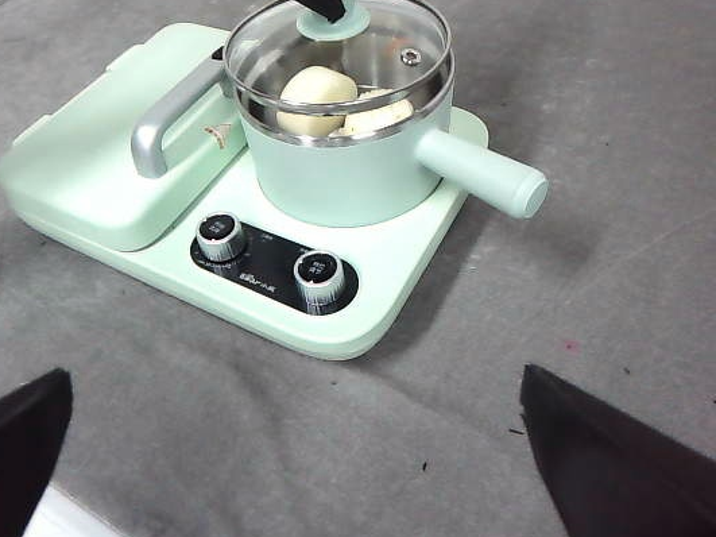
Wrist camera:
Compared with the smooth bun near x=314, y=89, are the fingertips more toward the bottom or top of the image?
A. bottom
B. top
A. bottom
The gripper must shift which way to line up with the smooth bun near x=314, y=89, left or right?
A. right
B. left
A. right
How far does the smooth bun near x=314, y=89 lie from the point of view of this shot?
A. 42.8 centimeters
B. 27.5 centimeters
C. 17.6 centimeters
A. 42.8 centimeters
